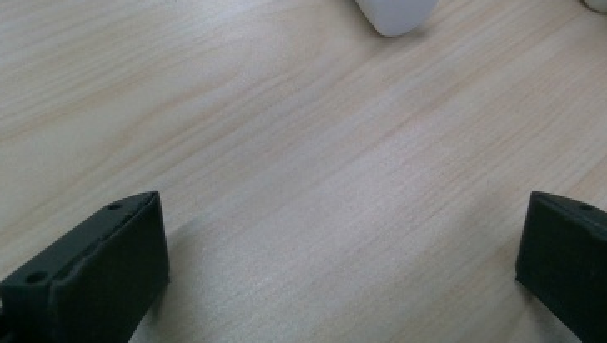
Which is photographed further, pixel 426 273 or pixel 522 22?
pixel 522 22

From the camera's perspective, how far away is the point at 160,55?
0.138 m

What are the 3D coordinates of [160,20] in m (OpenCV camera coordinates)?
(-0.057, -0.061, 0.147)

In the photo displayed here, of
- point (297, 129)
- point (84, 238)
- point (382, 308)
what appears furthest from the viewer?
point (297, 129)

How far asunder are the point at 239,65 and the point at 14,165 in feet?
0.266

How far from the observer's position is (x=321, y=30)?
14.4cm

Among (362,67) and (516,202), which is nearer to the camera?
(516,202)

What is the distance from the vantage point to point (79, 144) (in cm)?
12.0

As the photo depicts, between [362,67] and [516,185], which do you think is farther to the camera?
[362,67]

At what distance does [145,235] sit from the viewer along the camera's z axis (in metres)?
0.076

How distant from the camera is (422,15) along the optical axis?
0.444 ft

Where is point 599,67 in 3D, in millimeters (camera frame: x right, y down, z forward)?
(111, -39, 135)

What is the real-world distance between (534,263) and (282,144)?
0.077m

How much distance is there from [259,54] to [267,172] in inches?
1.99

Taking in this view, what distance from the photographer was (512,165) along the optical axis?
0.379ft

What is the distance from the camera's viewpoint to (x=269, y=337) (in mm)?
92

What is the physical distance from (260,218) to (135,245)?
0.041 metres

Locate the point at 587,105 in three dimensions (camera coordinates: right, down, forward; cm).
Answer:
(10.0, -2.3, 12.7)

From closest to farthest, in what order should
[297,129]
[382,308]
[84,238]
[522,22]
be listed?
[84,238]
[382,308]
[297,129]
[522,22]

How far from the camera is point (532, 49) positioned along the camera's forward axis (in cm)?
13.9

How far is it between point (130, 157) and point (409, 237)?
91 mm

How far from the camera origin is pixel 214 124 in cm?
12.3
